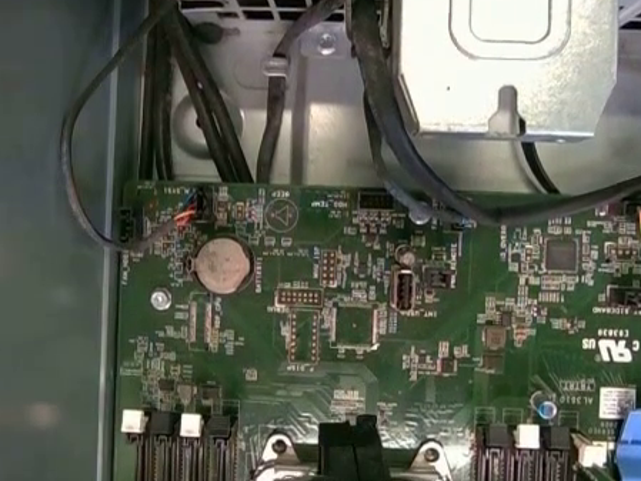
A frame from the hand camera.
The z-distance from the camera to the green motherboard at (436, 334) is 20.9 cm.
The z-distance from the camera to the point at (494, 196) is 20.6 cm.
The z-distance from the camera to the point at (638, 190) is 19.2 cm.
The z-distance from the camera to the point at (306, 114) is 22.1 cm.
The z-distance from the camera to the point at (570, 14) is 12.3 cm.
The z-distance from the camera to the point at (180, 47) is 21.2 cm.
